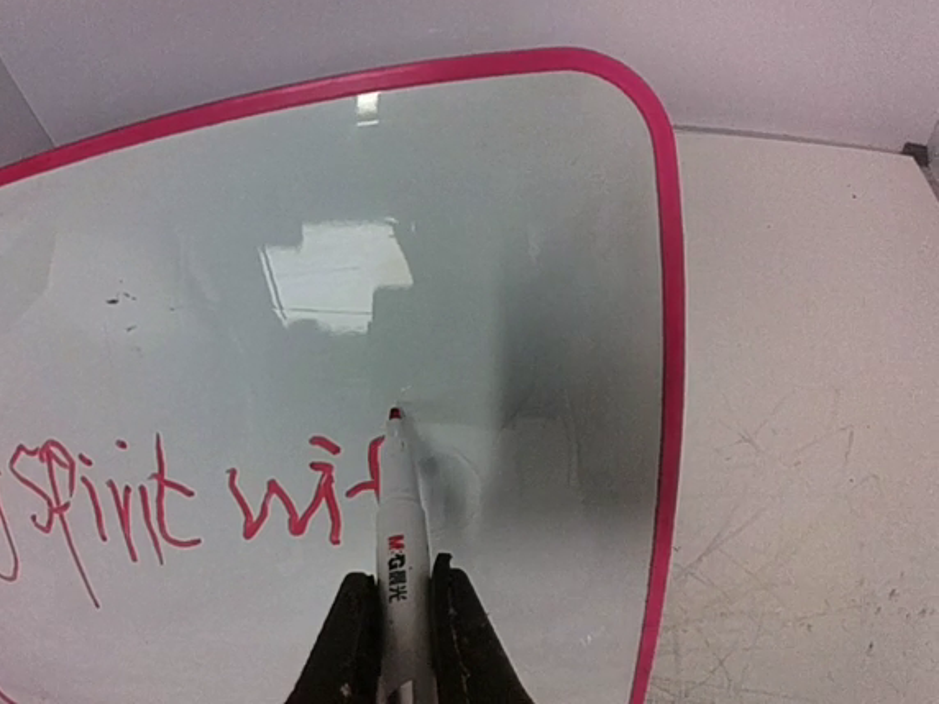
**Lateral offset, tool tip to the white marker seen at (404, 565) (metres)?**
left by 0.002 meters

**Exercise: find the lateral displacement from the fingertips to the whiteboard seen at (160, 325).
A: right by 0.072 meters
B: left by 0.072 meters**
B

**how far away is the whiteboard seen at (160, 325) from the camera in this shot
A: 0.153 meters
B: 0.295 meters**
A

